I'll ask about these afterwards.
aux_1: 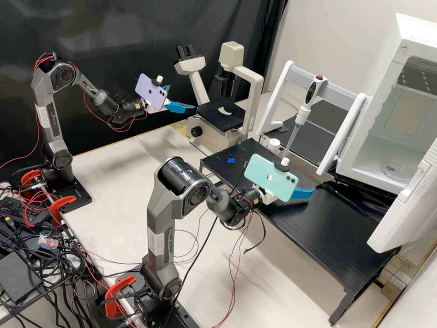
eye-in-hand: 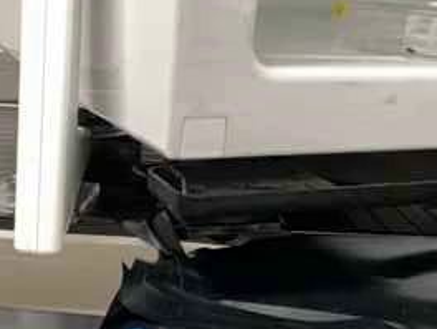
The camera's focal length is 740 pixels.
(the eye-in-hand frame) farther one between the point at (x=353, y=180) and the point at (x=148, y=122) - the point at (x=353, y=180)
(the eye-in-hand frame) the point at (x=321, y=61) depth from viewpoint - 13in
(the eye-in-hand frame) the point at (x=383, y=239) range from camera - 14in
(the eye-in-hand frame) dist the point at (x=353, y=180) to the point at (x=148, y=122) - 4in
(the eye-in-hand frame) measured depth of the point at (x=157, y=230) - 13in
